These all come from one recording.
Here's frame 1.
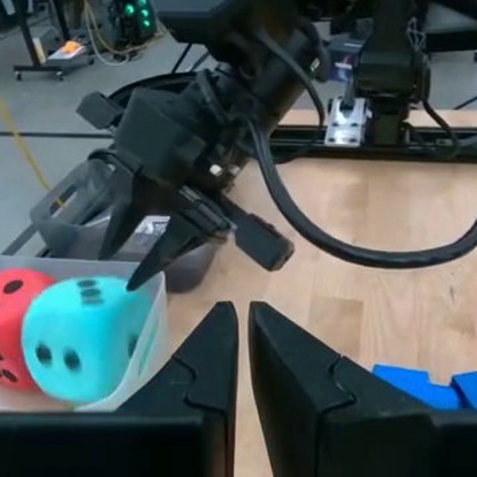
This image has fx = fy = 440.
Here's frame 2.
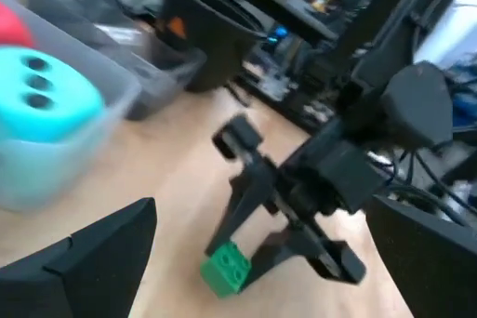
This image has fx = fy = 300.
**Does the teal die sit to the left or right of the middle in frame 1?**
left

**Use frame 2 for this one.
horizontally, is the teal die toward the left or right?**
left

